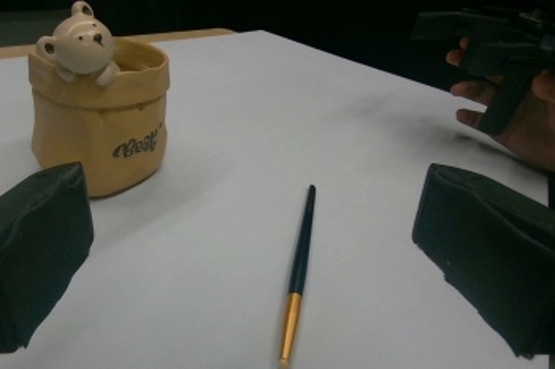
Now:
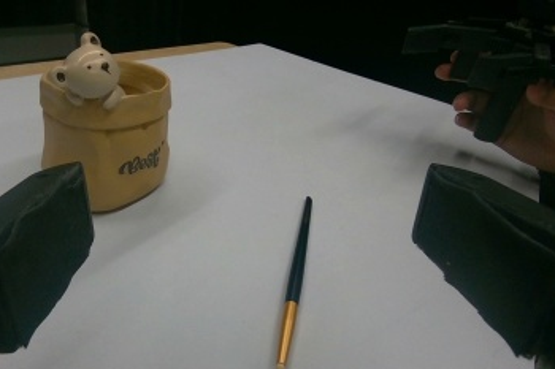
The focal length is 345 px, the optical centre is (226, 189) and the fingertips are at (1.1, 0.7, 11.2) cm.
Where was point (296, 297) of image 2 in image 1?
[299, 289]
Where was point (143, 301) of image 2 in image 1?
[139, 292]
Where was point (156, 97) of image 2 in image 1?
[153, 75]
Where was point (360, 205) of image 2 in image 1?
[365, 194]
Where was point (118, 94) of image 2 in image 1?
[112, 70]
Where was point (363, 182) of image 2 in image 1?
[368, 171]
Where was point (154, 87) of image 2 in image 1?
[151, 65]
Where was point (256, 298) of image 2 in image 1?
[257, 290]
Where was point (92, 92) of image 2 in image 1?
[84, 67]
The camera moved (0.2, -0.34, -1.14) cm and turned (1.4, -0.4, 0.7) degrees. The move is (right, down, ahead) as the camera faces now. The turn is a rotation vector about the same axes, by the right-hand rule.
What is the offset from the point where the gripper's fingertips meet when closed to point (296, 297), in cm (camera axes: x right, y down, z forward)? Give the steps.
In image 1: (299, 289)
Lens distortion: small
Without the rotation = (299, 289) rotated by (-1.4, 0.4, -0.7) degrees = (303, 297)
Parallax in x = 303 − 296 = 7 px, too small to triangulate
Depth ≈ 18.4 cm
Right of the camera = (x − centre x) × depth ÷ focal length = (296 − 226) × 18.4 ÷ 345 = 3.7 cm
Down from the camera = (y − centre y) × depth ÷ focal length = (297 − 189) × 18.4 ÷ 345 = 5.8 cm
Offset = (right, down, depth) − fingertips = (3.7, 5.8, 18.4) − (1.1, 0.7, 11.2) = (2.6, 5.1, 7.2) cm
Between the fingers? no
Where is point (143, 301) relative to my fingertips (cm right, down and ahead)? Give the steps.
In image 1: (139, 292)
Lens distortion: small
Without the rotation = (139, 292) rotated by (-1.4, 0.4, -0.7) degrees = (142, 302)
Parallax in x = 142 − 143 = -1 px, too small to triangulate
Depth ≈ 17.5 cm
Right of the camera = (x − centre x) × depth ÷ focal length = (143 − 226) × 17.5 ÷ 345 = -4.2 cm
Down from the camera = (y − centre y) × depth ÷ focal length = (301 − 189) × 17.5 ÷ 345 = 5.7 cm
Offset = (right, down, depth) − fingertips = (-4.2, 5.7, 17.5) − (1.1, 0.7, 11.2) = (-5.3, 5.0, 6.3) cm
Between the fingers? no
